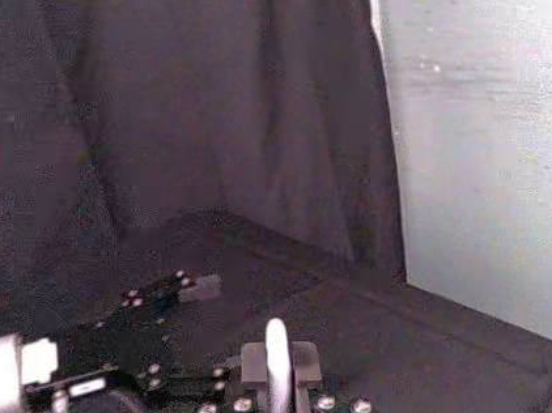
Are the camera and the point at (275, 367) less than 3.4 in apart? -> no
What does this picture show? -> A dark, cloth-covered surface with a dark curtain behind it, a pale panel on the right, and black robot parts with shiny screws along the bottom.
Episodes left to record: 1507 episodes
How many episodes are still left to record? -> There are 1507 episodes left to record.
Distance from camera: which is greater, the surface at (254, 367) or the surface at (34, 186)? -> the surface at (34, 186)
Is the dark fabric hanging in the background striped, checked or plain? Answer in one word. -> Plain
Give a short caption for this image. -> Robot parts by a dark curtain
